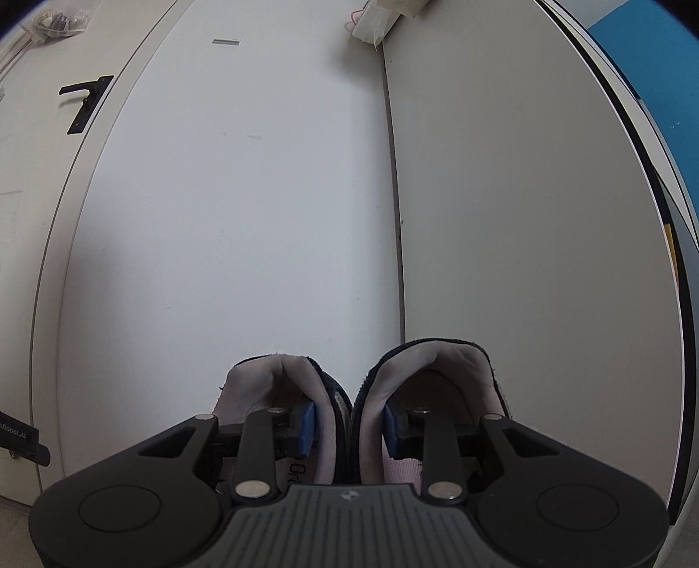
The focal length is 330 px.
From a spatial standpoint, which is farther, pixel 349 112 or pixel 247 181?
pixel 349 112

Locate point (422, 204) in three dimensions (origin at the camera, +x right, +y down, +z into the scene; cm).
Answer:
(14.7, -22.8, 62.0)

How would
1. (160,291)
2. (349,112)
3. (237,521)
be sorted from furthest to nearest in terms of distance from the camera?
(349,112) > (160,291) > (237,521)

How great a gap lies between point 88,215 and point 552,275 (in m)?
0.816

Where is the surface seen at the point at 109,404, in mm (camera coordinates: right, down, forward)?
(-436, 160, 454)

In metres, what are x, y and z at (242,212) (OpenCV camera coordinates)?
(-0.213, -0.206, 0.595)

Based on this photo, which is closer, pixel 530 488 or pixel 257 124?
pixel 530 488

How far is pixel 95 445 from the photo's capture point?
427 mm

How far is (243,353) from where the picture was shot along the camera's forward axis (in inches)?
21.93

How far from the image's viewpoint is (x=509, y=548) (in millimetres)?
38

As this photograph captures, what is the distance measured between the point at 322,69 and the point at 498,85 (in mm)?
561

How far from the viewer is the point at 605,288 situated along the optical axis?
281 millimetres

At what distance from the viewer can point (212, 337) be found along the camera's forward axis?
0.542 m

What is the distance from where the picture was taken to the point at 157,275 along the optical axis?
20.52 inches

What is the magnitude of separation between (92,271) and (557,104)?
0.848 metres

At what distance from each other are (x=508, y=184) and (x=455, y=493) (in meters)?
0.497

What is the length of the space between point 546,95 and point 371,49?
800 mm

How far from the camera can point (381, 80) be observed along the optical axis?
2.681 feet

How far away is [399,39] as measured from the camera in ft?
2.377

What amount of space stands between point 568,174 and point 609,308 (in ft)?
0.631

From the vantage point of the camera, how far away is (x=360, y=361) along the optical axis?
24.74 inches

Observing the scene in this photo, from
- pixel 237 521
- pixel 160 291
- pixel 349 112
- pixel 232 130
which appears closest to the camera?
pixel 237 521

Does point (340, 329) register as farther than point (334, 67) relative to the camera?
No
